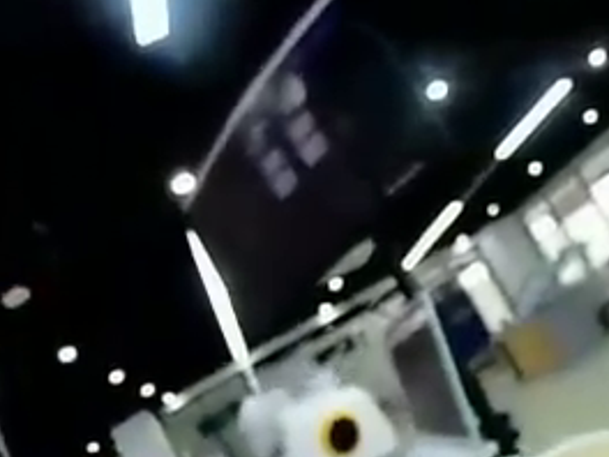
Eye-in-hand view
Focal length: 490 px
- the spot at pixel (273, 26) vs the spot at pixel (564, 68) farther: The spot at pixel (564, 68).
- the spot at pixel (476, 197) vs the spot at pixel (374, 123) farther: The spot at pixel (476, 197).
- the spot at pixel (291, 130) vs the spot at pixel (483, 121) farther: The spot at pixel (483, 121).
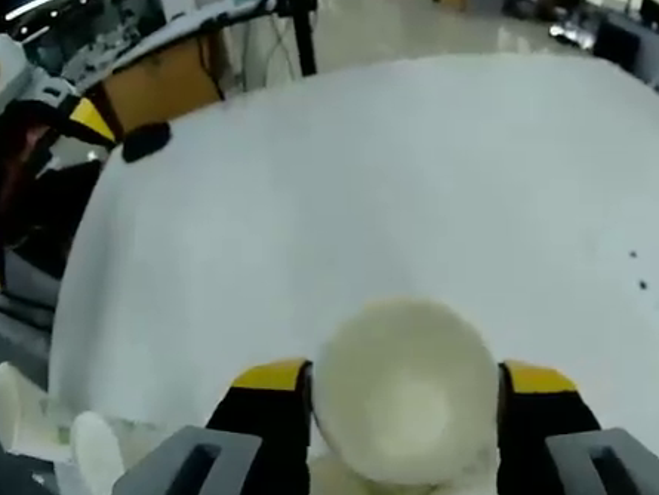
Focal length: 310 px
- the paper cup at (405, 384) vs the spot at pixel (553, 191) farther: The spot at pixel (553, 191).
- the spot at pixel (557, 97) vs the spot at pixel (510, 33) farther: The spot at pixel (510, 33).
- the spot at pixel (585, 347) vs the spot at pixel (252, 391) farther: The spot at pixel (585, 347).
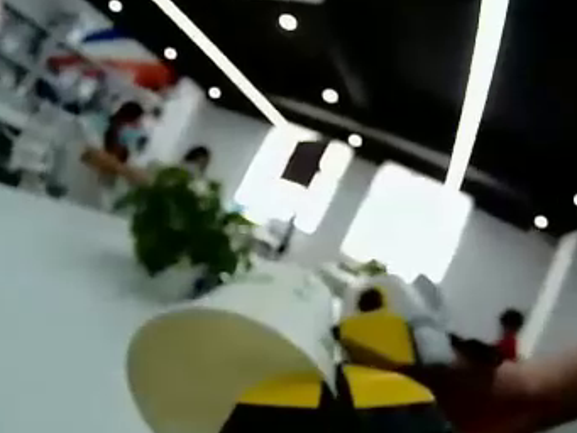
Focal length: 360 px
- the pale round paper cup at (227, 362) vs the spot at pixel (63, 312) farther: The spot at pixel (63, 312).
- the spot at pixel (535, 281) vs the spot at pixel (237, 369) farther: The spot at pixel (535, 281).
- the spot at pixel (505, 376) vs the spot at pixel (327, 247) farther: The spot at pixel (327, 247).
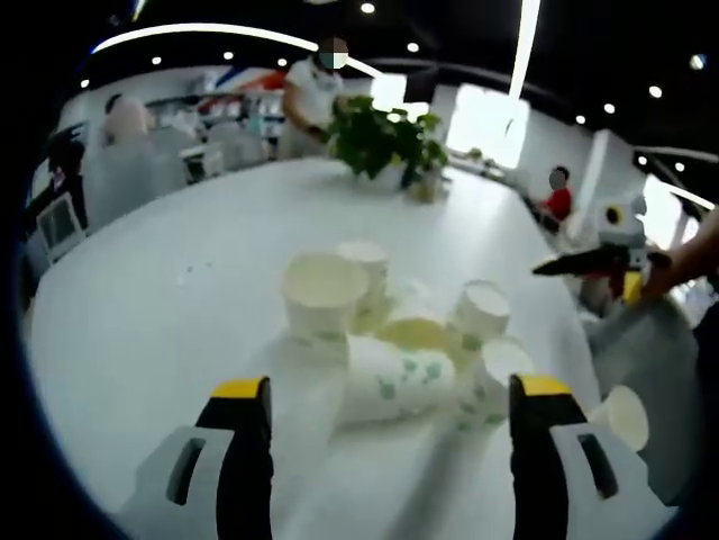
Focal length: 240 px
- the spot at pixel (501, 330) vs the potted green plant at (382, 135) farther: The potted green plant at (382, 135).
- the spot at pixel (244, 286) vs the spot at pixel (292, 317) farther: The spot at pixel (244, 286).
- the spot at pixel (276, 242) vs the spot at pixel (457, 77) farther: The spot at pixel (457, 77).
